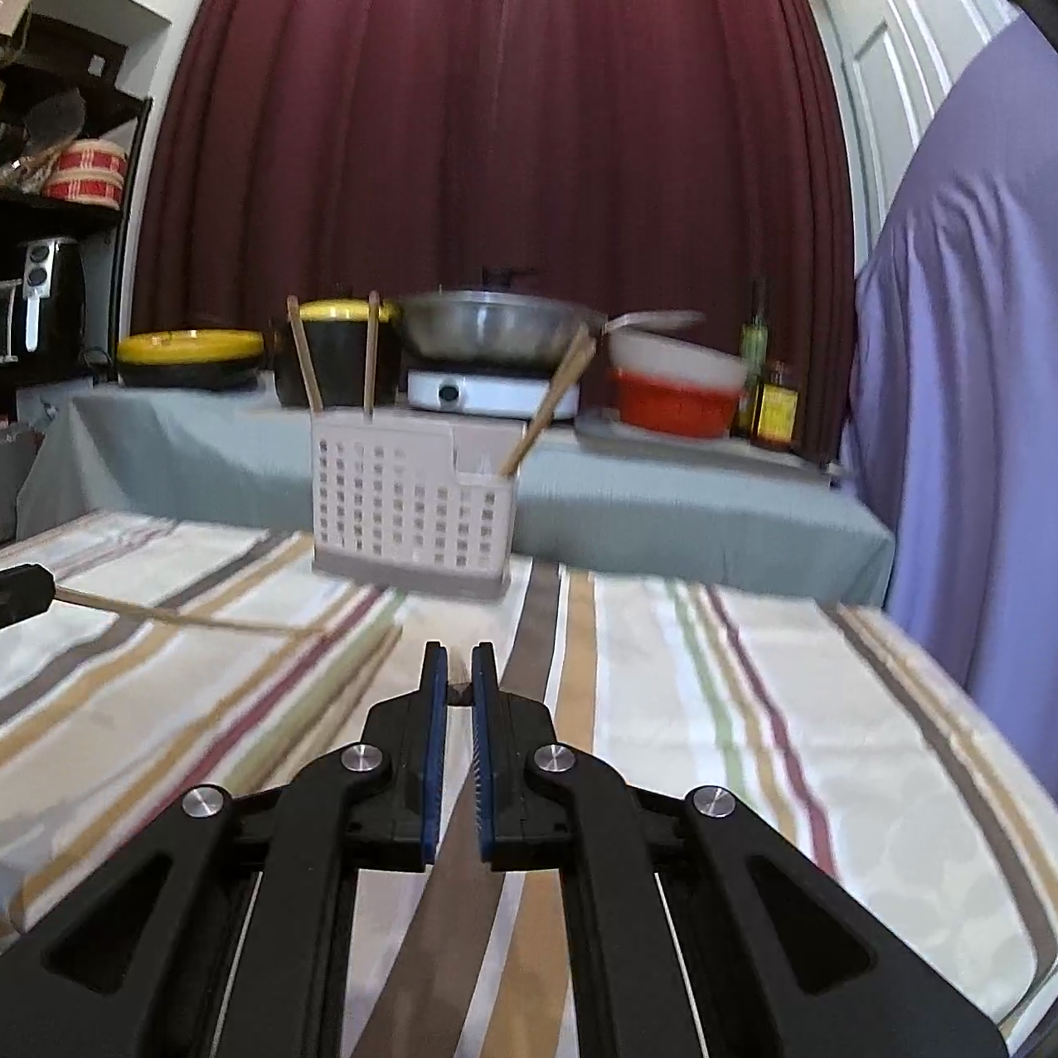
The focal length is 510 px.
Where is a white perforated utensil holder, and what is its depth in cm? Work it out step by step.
Location: (410, 501)
Edge pixels: (401, 588), (417, 414)
Size in pixels = √((417 - 401)² + (588 - 414)²) = 175 px
Physical size ≈ 15.3 cm
Depth = focal length × physical size / size in pixels = 510 × 15.3 / 175 = 44.6 cm
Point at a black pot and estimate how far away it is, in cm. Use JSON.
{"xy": [337, 324], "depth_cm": 70.9}
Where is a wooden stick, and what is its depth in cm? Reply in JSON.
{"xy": [273, 628], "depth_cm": 36.4}
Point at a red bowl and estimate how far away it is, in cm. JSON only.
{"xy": [646, 403], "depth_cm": 64.4}
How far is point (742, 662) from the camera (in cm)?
34.9
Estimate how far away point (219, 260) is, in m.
1.088
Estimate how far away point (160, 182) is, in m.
0.959
